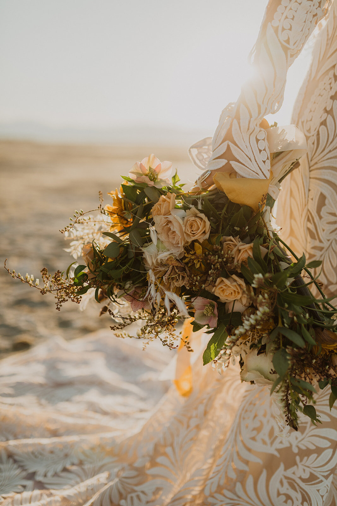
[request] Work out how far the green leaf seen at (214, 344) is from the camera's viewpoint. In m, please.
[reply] 0.607
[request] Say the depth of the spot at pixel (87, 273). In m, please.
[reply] 0.677
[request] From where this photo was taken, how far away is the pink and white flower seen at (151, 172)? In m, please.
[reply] 0.670
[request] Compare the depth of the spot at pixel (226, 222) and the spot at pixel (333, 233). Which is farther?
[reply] spot at pixel (333, 233)
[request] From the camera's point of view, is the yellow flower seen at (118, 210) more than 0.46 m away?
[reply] Yes
